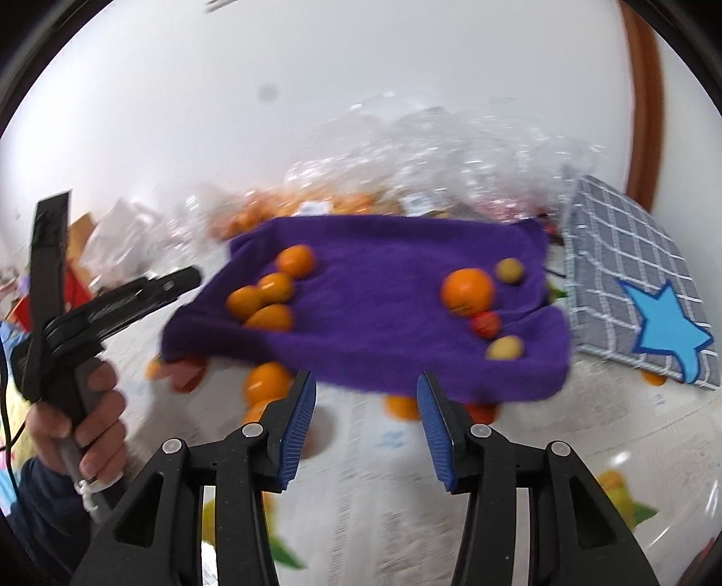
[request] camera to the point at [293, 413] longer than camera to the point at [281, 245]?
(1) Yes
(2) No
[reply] (2)
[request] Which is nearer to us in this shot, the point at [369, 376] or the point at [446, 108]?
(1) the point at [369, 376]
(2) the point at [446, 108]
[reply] (1)
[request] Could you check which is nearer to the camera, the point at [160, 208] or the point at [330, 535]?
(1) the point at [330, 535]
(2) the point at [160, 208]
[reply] (1)
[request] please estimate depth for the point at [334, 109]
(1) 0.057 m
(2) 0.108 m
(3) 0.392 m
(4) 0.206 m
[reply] (3)
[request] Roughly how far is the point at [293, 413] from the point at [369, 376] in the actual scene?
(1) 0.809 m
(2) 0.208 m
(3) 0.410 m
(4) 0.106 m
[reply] (4)
